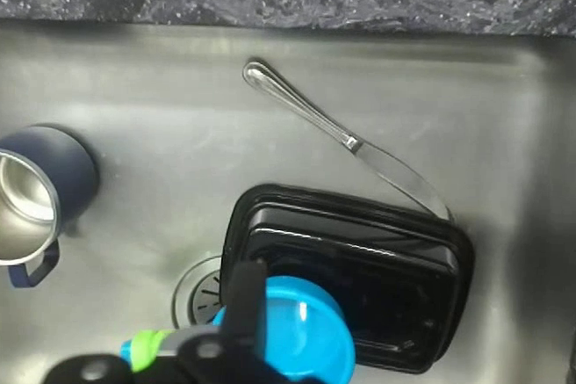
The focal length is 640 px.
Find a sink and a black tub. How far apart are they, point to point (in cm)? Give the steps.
Sink: at (158, 115), depth ≈ 54.3 cm
Black tub: at (368, 286), depth ≈ 53.9 cm
Difference in the image plane ≈ 22.7 cm
Depth difference = 54.3 - 53.9 = 0.4 cm
Distance = √(difference in the image plane² + depth difference²) = √(22.7² + 0.4²) = 22.7 cm
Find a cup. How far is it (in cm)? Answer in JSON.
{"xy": [71, 169], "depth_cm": 50.9}
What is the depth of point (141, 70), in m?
0.531
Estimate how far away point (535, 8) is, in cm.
37.5
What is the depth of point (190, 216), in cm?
57.3
